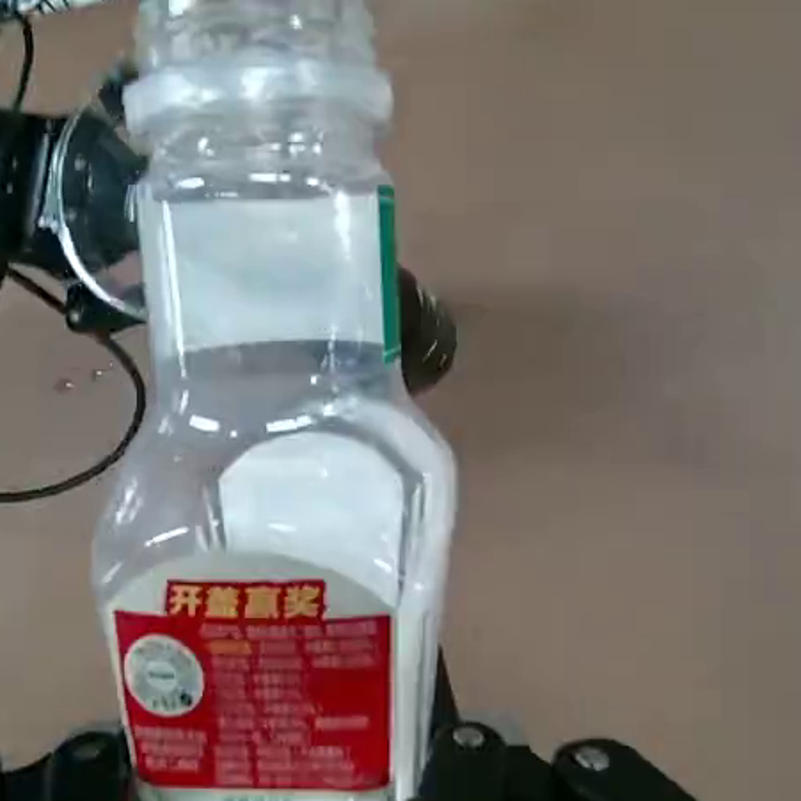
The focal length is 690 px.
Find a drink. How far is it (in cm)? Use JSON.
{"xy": [265, 533], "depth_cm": 9.7}
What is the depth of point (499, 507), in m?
0.59
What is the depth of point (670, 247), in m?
0.55
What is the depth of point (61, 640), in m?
0.74
